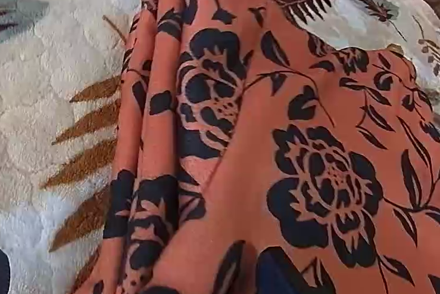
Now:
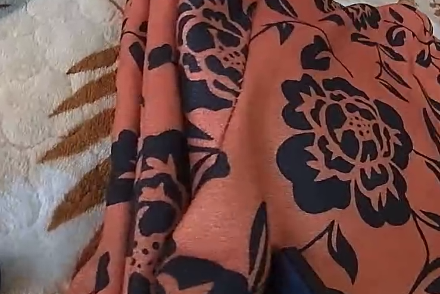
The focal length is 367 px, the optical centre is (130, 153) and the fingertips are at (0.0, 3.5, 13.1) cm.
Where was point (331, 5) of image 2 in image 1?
[323, 49]
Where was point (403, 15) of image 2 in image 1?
[391, 61]
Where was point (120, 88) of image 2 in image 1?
[122, 128]
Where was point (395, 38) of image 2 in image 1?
[382, 83]
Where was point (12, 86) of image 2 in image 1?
[18, 111]
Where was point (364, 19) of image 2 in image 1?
[353, 63]
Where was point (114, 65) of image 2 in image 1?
[114, 96]
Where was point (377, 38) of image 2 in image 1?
[365, 81]
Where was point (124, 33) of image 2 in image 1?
[127, 68]
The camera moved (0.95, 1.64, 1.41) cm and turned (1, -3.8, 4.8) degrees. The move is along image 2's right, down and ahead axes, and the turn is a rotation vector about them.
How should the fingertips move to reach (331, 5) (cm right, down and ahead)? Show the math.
Match in image 1: (323, 49)
Lens distortion: too large to triangulate
Depth ≈ 17.8 cm
Right of the camera ≈ 11.7 cm
Down from the camera ≈ -8.6 cm
From the fingertips = (right, down, depth) − fingertips = (11.7, -8.6, 17.8) − (0.0, 3.5, 13.1) = (11.7, -12.1, 4.7) cm
Between the fingers? no
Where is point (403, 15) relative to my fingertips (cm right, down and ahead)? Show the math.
Match in image 1: (391, 61)
Lens distortion: too large to triangulate
Depth ≈ 19.3 cm
Right of the camera ≈ 19.3 cm
Down from the camera ≈ -9.8 cm
From the fingertips = (right, down, depth) − fingertips = (19.3, -9.8, 19.3) − (0.0, 3.5, 13.1) = (19.3, -13.3, 6.2) cm
Between the fingers? no
